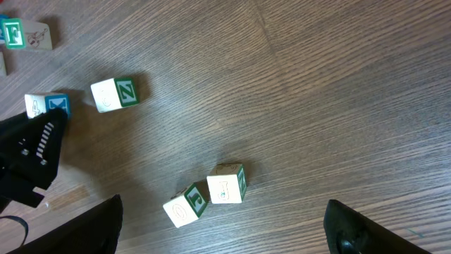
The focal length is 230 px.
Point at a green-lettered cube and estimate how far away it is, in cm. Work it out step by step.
Position in the image: (185, 207)
Endpoints: (170, 218), (202, 195)
Apparent size = √((202 − 170)² + (218 − 195)²) = 39 px
Actual size ≈ 4.0 cm
Distance from the camera = focal length × actual size ÷ apparent size = 230 × 4.0 ÷ 39 = 23.6 cm
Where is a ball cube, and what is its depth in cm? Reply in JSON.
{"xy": [43, 101], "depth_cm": 25.0}
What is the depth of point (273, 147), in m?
0.224
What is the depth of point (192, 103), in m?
0.237
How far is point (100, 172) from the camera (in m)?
0.290
